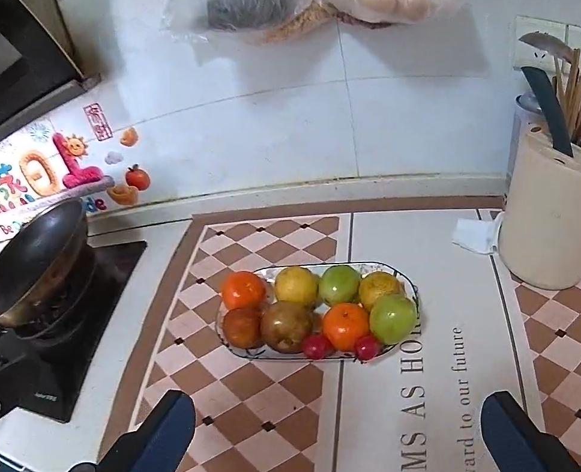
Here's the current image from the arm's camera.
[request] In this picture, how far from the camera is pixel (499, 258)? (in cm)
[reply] 50.2 cm
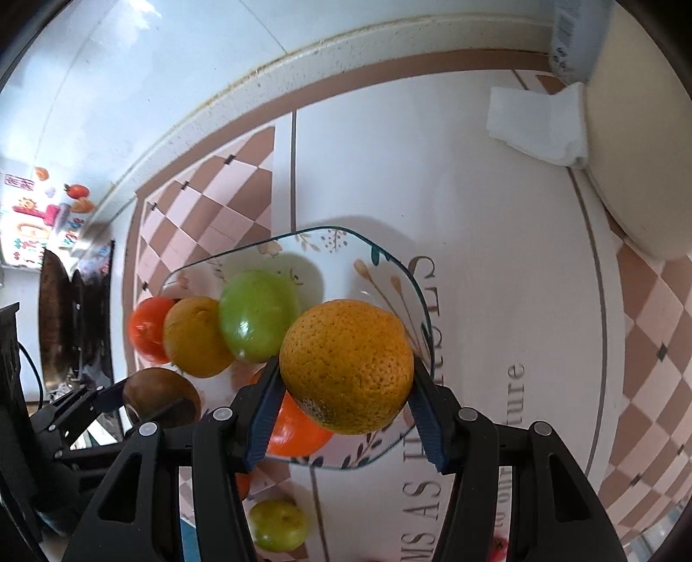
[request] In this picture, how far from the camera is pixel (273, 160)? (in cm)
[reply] 22.2 cm
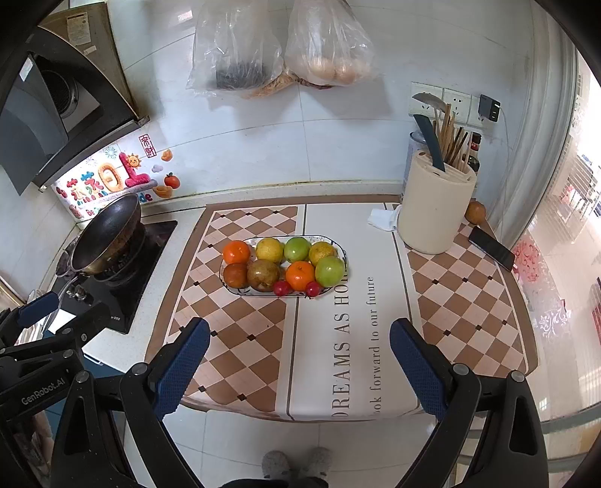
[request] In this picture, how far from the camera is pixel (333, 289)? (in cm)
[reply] 46.7 cm
